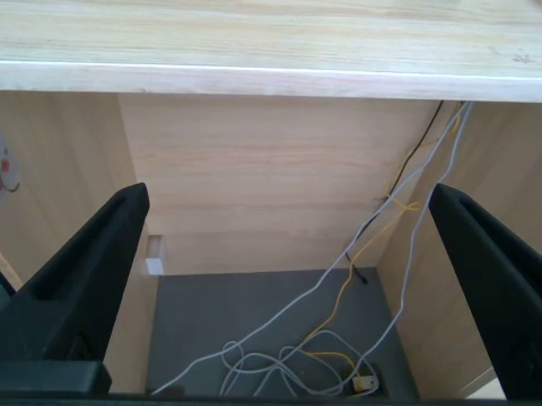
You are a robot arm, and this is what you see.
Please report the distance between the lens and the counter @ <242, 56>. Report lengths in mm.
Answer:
Maybe 239 mm.
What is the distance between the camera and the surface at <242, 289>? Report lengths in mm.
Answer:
1133 mm or so.
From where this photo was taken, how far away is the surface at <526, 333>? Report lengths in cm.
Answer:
8.5 cm.
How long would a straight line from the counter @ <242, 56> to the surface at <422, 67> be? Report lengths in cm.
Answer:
Looks like 12.1 cm.
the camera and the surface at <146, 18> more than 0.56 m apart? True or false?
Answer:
false
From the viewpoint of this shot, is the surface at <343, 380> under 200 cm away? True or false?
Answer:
true
